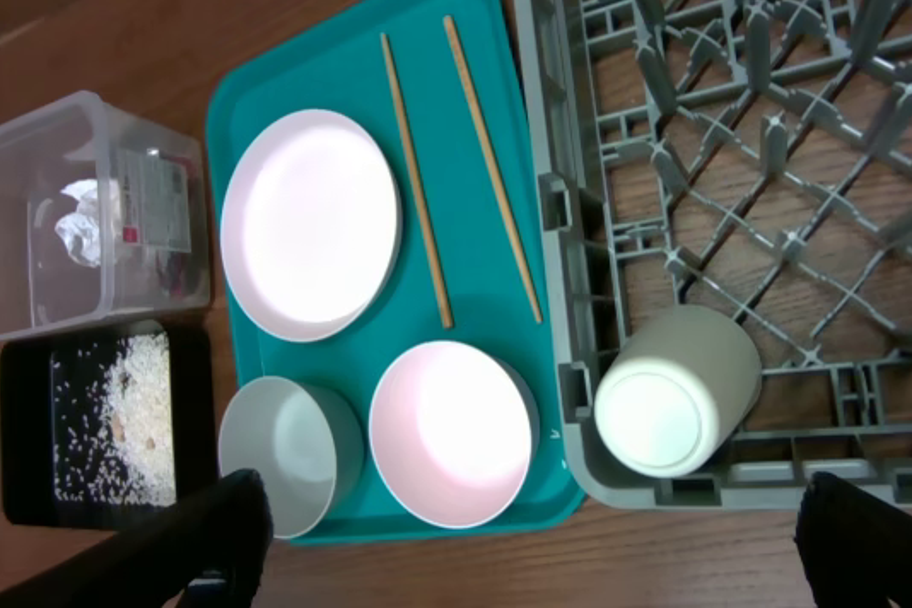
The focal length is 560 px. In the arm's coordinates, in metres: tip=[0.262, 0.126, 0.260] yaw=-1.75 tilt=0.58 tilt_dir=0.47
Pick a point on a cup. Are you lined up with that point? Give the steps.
Cup: pixel (673, 395)
Going straight down, the gripper lands at: (663, 388)
Gap right in the picture ≈ 0.004 m
Gap up in the picture ≈ -0.002 m
Picture right, in the arm's axes = (cos(yaw), sin(yaw)) = (cos(-1.75), sin(-1.75)) = (-0.178, -0.984)
Picture up, in the arm's axes = (-sin(yaw), cos(yaw)) = (0.984, -0.178)
Move = gap right · picture right + gap up · picture up = 0.004 · (-0.178, -0.984) + (-0.002) · (0.984, -0.178) = (-0.003, -0.004) m
New position = tip + move = (0.262, 0.126) + (-0.003, -0.004) = (0.259, 0.122) m
Distance to move = √((-0.003)² + (-0.004)²) = 0.005 m
Lined up (within 0.02 m)? 0.005 < 0.02, so yes
